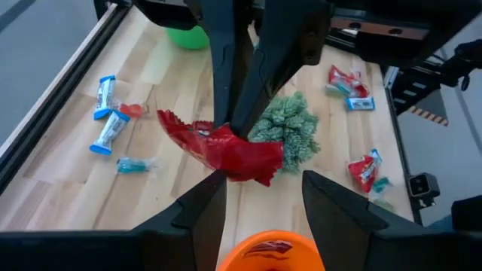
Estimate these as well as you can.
Operator: Compute the distance along the gripper's forward axis from the finger tips to the orange pumpkin-face bucket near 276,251. Reply in plain English.
Robot: Around 15.7 cm to go.
Operator: Where is the red candy packet near 250,160 left-right relative to the gripper fingers, and how far? Reply in plain English.
Robot: 0.7 cm to the left, approximately.
Operator: quick check: the orange pumpkin-face bucket left or right of the tool tip
Reply in plain English.
Robot: I'm going with right.
